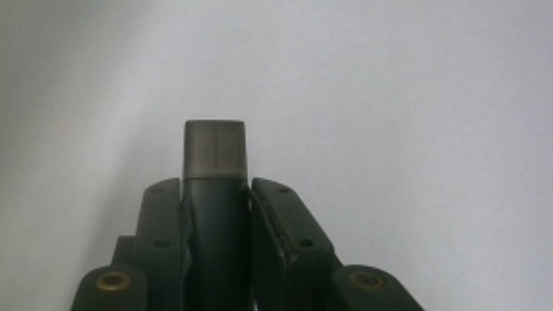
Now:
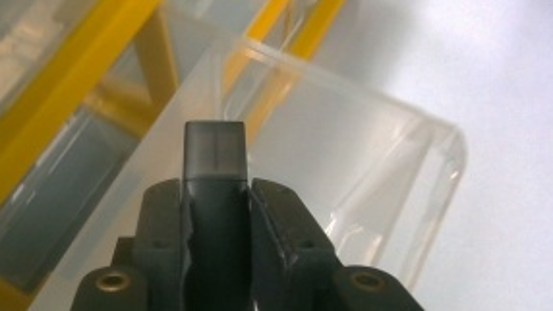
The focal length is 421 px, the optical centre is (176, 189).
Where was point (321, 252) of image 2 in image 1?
on the gripper
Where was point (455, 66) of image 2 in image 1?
out of view
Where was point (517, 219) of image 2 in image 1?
[404, 99]
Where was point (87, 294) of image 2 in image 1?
on the gripper
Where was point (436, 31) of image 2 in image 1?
out of view
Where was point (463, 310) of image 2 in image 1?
hidden
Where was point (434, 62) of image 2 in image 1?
out of view
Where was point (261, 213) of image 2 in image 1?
on the gripper
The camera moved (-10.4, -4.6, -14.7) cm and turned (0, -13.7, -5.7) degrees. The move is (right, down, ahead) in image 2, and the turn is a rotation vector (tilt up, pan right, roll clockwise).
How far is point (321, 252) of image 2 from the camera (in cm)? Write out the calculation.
Same point in image 1: it moves with the camera, so can't triangulate
Depth ≈ 7.3 cm
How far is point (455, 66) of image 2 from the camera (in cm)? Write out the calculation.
Same point in image 1: out of view, so can't triangulate
Depth ≈ 34.2 cm
